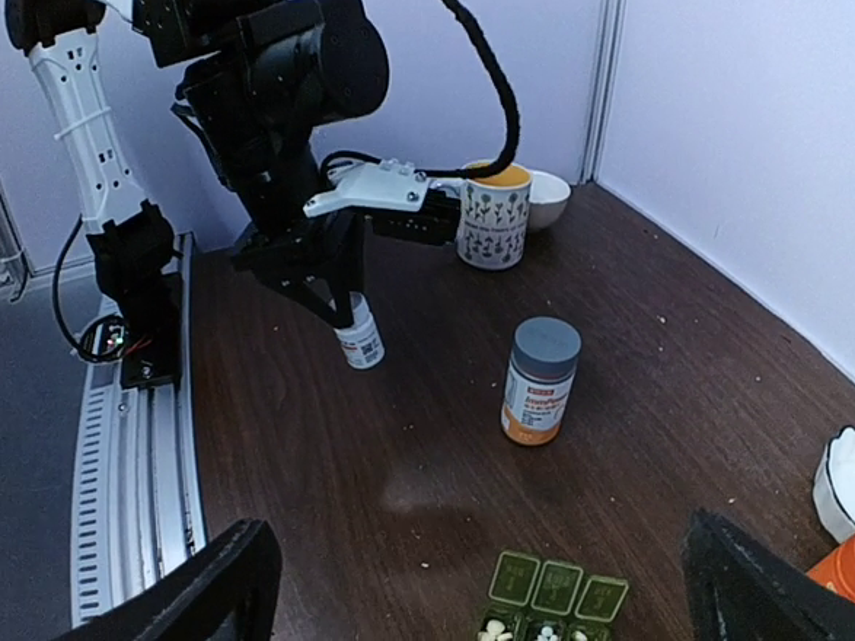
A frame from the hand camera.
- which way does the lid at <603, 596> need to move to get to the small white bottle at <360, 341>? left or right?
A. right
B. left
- B
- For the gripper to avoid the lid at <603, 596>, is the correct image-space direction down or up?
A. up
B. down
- A
